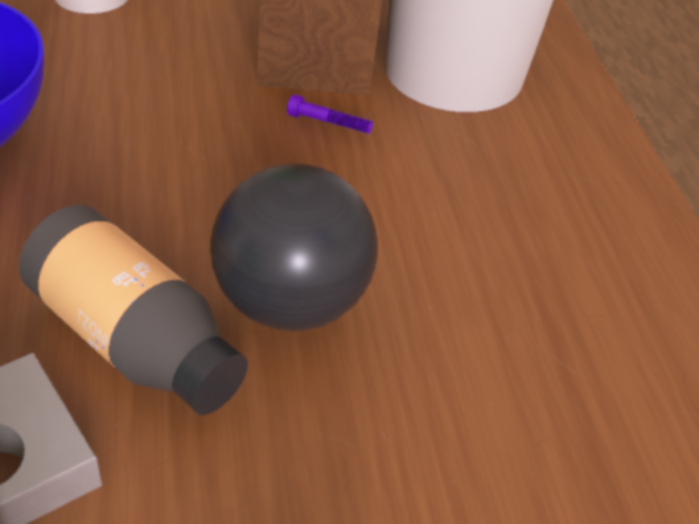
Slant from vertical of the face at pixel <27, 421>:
90°
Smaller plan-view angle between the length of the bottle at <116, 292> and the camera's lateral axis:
42°
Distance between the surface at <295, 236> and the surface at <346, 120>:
173 millimeters
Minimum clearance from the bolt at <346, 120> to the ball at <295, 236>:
103 millimeters
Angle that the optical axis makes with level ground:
45°
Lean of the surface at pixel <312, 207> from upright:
68°
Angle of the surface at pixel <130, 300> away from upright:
68°
